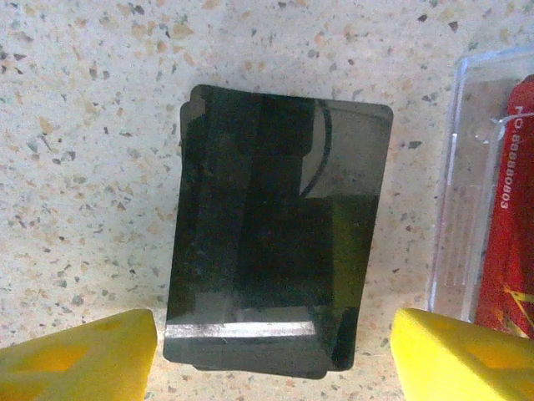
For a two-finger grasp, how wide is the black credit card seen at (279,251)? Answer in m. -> 0.058
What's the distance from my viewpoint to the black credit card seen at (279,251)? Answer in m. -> 0.098
